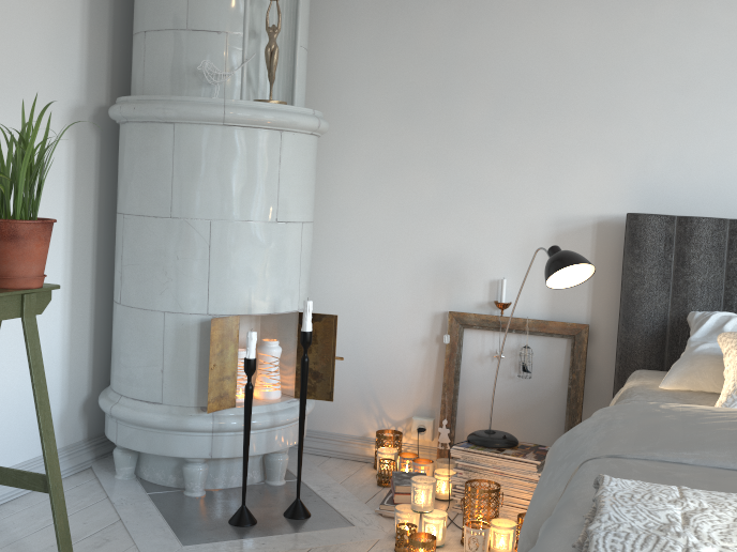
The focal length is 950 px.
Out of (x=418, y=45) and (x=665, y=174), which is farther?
(x=418, y=45)

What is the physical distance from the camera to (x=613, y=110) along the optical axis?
134 inches

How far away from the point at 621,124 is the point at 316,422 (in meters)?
1.67

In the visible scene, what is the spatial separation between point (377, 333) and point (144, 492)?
1.07 metres

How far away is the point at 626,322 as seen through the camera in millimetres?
3268

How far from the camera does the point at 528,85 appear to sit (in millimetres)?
3489

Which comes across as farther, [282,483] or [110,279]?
[110,279]

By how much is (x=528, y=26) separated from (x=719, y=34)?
0.67 metres

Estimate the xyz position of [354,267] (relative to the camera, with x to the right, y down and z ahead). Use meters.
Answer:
(-0.06, -0.03, 3.77)

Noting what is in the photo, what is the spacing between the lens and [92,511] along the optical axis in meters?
3.07

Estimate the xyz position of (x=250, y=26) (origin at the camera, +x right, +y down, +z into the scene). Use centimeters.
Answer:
(-41, -87, 328)

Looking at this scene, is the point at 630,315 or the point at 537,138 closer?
the point at 630,315

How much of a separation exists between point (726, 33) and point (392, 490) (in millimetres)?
1951

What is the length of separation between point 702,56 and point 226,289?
6.01 ft

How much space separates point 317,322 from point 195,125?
0.81 meters

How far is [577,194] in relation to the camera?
3.46 metres

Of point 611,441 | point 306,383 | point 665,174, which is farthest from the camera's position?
point 665,174

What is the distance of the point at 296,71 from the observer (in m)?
3.33

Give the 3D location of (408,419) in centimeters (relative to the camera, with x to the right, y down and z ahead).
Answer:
(16, 57, 374)

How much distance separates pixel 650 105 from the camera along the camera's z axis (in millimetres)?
3347

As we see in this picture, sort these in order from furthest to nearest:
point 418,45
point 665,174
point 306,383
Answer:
point 418,45, point 665,174, point 306,383

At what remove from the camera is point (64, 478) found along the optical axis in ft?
11.1

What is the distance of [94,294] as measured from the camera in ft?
11.7
